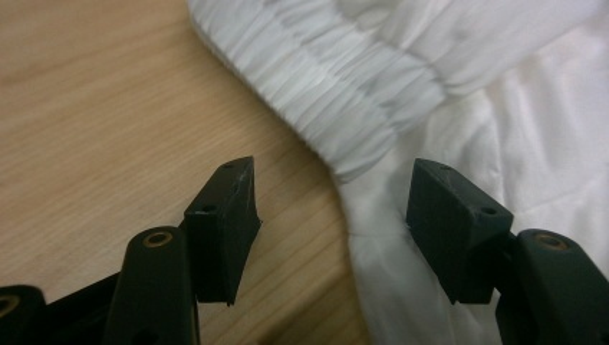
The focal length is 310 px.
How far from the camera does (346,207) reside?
4.00 inches

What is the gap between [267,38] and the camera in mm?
132

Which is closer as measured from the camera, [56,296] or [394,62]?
[56,296]

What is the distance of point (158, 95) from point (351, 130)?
0.279 ft

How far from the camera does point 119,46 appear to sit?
0.476ft

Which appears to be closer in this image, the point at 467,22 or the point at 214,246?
the point at 214,246

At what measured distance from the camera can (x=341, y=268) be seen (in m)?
0.106

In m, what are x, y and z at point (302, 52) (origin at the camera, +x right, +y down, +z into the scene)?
(-0.001, -0.051, 0.131)

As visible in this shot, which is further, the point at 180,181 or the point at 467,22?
the point at 467,22

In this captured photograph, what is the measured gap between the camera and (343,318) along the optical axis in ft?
0.333

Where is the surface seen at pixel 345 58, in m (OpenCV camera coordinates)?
(0.017, -0.049, 0.133)

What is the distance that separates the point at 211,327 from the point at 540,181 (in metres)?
0.123

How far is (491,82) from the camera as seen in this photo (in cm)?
14.1

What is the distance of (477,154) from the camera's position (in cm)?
11.2

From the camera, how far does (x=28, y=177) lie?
0.116 meters

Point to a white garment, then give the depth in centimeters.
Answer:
[504, 121], 12.4 centimeters

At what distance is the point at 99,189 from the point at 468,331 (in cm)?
13.1

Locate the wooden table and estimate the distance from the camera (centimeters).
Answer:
(108, 108), 13.1 centimeters

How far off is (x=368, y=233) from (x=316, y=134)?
4.4cm
